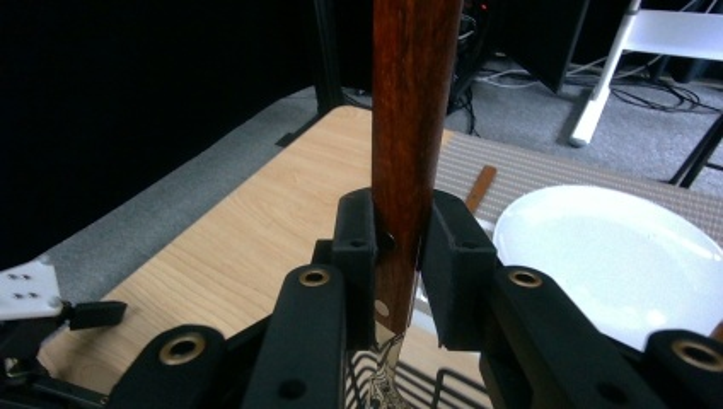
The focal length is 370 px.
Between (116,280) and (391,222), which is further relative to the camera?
(116,280)

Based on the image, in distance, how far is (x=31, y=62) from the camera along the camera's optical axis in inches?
32.15

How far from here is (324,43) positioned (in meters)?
1.377

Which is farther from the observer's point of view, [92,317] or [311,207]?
[311,207]

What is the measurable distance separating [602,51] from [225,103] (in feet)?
5.914

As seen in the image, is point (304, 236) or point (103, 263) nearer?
point (304, 236)

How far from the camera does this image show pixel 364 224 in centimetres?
8.4

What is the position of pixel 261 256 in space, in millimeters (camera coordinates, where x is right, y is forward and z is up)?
(-106, 398, -56)

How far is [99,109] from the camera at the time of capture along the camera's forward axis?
0.965 metres

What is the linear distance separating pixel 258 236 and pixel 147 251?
1.039m

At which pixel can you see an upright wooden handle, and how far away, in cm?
[413,109], 7.5 cm

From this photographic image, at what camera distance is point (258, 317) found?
345mm

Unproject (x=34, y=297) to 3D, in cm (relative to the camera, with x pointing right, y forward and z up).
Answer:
(-20.8, 23.5, -6.0)

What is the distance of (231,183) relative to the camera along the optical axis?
1491 mm

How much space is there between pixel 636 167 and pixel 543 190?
4.063 ft

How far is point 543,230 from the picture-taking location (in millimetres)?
385

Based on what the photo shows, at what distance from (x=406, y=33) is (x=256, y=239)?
37.9cm

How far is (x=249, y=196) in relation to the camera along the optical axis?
18.59 inches
